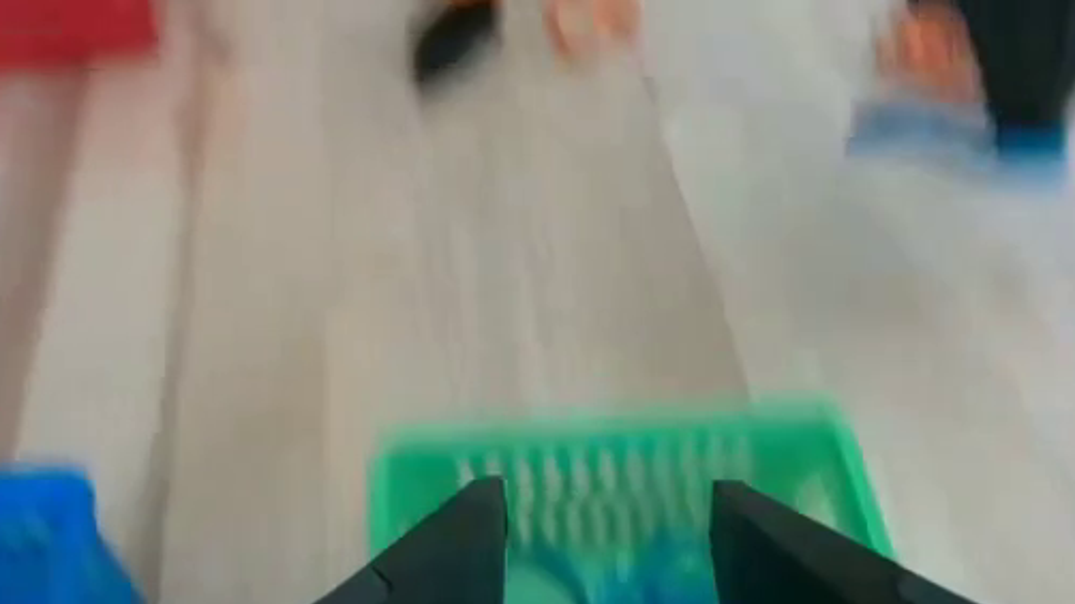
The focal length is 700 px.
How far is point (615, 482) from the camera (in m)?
0.18
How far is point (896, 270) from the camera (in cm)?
26.5
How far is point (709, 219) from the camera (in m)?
0.27
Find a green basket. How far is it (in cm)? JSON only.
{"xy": [607, 474], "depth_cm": 17.6}
